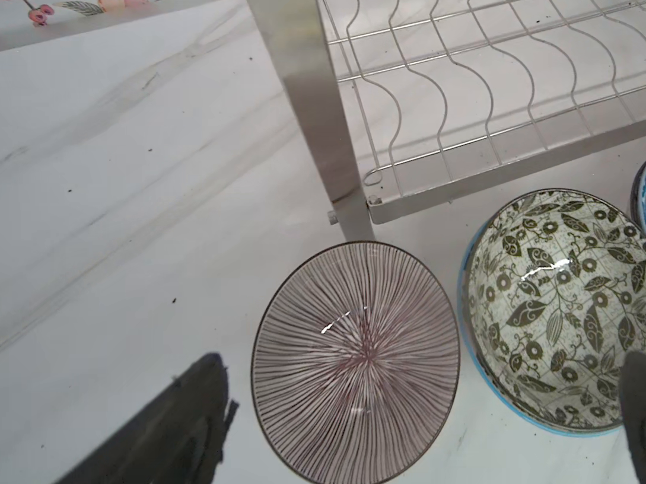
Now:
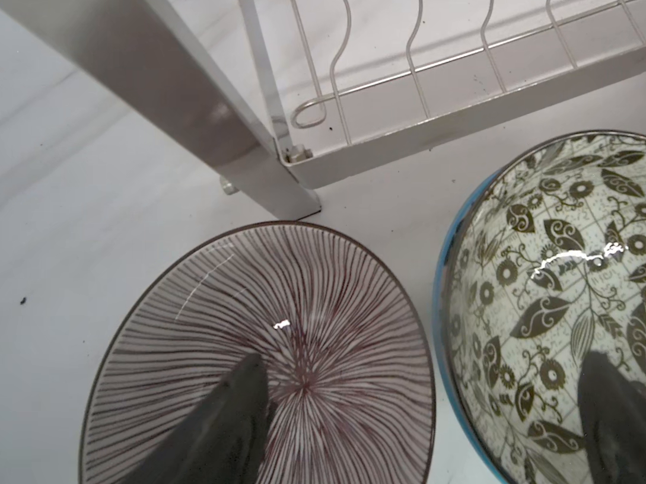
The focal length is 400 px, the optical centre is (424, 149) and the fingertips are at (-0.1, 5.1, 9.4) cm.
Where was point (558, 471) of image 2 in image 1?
[535, 396]
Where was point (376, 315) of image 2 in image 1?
[419, 307]
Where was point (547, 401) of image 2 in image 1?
[530, 365]
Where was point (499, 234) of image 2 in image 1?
[498, 255]
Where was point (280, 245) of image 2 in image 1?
[360, 258]
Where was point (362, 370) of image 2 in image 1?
[408, 347]
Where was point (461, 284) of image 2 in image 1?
[474, 283]
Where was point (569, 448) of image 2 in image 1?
[544, 390]
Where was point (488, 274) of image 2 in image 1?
[491, 282]
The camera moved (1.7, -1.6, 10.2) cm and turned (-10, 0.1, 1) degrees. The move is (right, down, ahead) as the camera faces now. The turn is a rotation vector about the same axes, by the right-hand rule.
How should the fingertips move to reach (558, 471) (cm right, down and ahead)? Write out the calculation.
In image 1: (535, 396)
Lens distortion: small
With the camera's turn undone = (535, 396) rotated by (10, -0.1, -1) degrees = (528, 306)
Disparity in y = 306 - 471 = -165 px
Pixels from centre = 306 - 149 = 157 px
Depth = (focal length * move down - pixels from centre * move ahead) / disparity = (400 * (-1.6) - 157 * 10.2) / (-165) = (-640 - 1601.4) / (-165) = -2241.4 / (-165) = 13.6 cm
Right of the camera ≈ 4.6 cm
Down from the camera ≈ 10.3 cm
From the fingertips = (right, down, depth) - fingertips = (4.6, 10.3, 13.6) - (-0.1, 5.1, 9.4) = (4.7, 5.2, 4.2) cm
Would closing now pinch that exact spot? no
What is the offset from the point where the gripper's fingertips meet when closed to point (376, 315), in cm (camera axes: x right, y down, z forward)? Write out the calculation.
In image 1: (419, 307)
Lens distortion: small
With the camera's turn undone = (419, 307) rotated by (10, -0.1, -1) degrees = (421, 231)
Disparity in y = 231 - 315 = -84 px
Pixels from centre = 231 - 149 = 82 px
Depth = (focal length * move down - pixels from centre * move ahead) / disparity = (400 * (-1.6) - 82 * 10.2) / (-84) = (-640 - 836.4) / (-84) = -1476.4 / (-84) = 17.6 cm
Right of the camera ≈ -2.1 cm
Down from the camera ≈ 6.8 cm
From the fingertips = (right, down, depth) - fingertips = (-2.1, 6.8, 17.6) - (-0.1, 5.1, 9.4) = (-2.0, 1.7, 8.2) cm
Would closing now pinch that exact spot? no
